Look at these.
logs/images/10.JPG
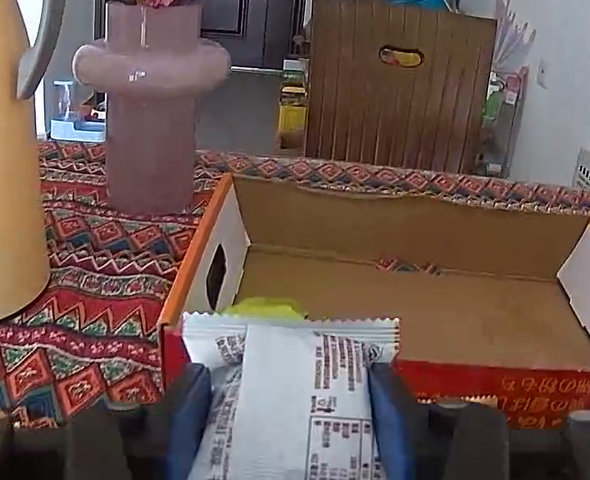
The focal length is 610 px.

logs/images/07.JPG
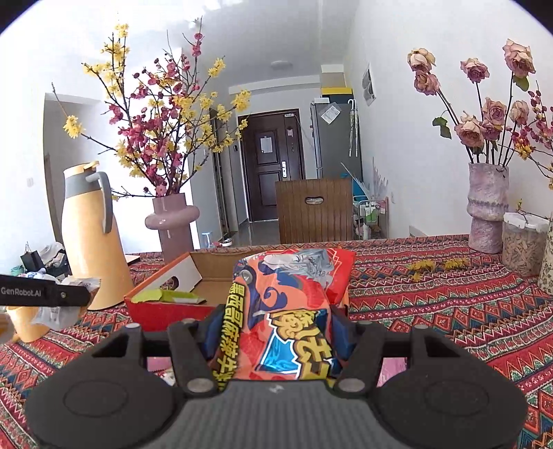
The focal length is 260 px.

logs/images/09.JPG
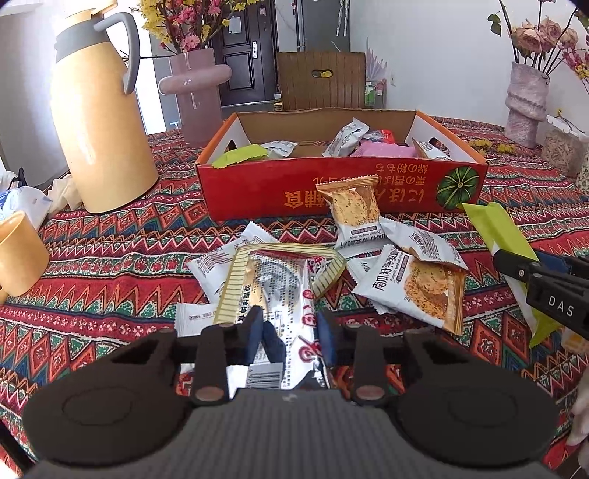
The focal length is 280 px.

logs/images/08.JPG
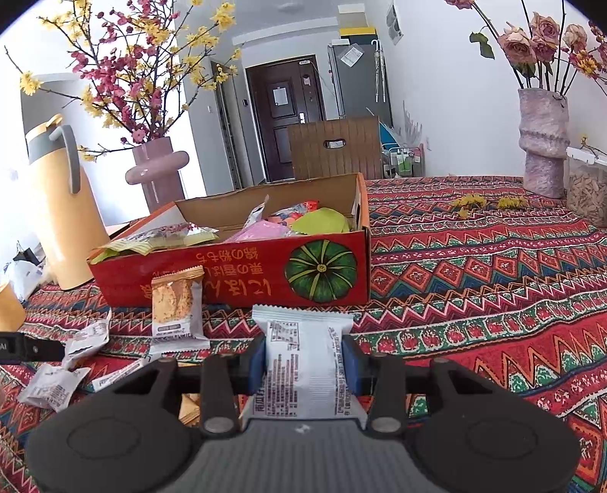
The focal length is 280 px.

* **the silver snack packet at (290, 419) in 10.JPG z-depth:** 11.8 cm
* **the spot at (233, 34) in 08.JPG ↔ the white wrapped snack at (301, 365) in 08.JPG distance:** 504.2 cm
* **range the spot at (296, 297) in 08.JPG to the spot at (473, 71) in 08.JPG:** 123.0 cm
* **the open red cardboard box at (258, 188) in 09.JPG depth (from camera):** 27.1 cm
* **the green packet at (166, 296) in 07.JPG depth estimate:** 35.1 cm
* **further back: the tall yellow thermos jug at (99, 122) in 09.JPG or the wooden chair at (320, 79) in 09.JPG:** The wooden chair
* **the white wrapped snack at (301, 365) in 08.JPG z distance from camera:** 11.3 cm
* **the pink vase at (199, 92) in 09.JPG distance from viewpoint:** 44.5 cm
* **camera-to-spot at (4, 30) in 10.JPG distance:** 33.7 cm
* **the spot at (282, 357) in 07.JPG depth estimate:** 10.2 cm
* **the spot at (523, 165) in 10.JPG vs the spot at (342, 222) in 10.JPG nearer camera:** The spot at (342, 222) in 10.JPG
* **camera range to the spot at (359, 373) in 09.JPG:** 6.9 cm
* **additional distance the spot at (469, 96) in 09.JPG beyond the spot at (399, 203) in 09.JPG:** 60.9 cm
